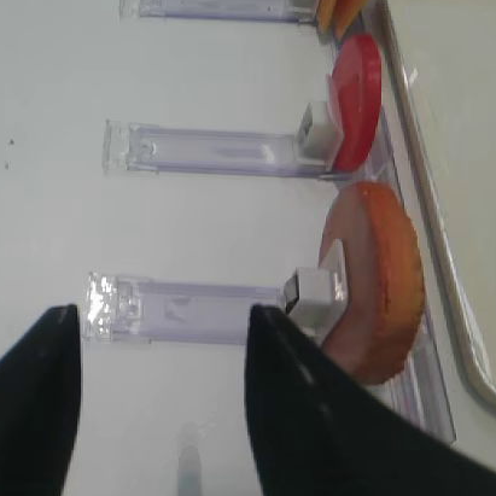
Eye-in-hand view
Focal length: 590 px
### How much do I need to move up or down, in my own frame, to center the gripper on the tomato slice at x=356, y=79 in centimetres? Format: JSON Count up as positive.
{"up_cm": 0.8}

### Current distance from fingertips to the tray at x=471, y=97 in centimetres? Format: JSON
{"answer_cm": 38.7}

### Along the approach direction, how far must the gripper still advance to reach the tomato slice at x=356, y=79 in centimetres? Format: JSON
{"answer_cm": 23.2}

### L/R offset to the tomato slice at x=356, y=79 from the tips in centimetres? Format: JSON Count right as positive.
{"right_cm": 11.2}

